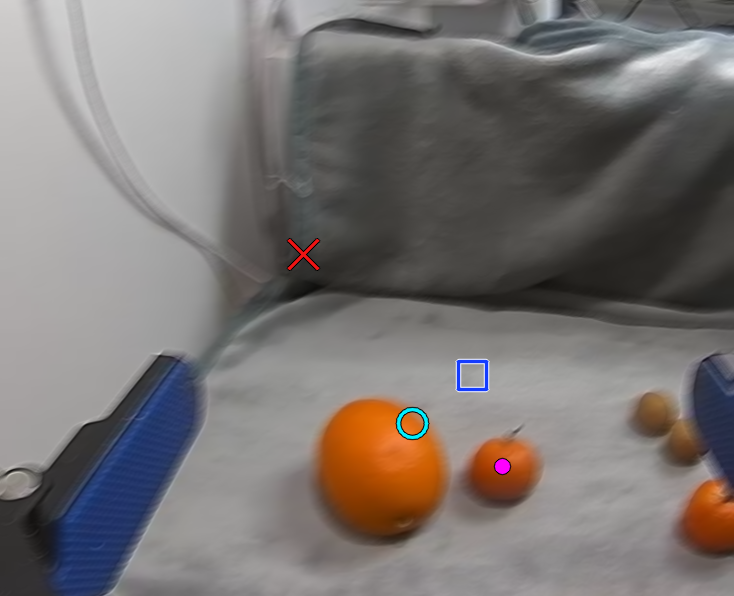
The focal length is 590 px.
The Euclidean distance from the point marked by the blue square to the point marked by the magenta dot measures 100mm.
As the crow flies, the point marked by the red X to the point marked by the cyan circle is 170mm.
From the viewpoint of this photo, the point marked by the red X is 420mm away.
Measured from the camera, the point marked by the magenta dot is 295mm away.
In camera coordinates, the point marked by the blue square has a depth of 388mm.
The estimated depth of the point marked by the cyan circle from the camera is 298mm.
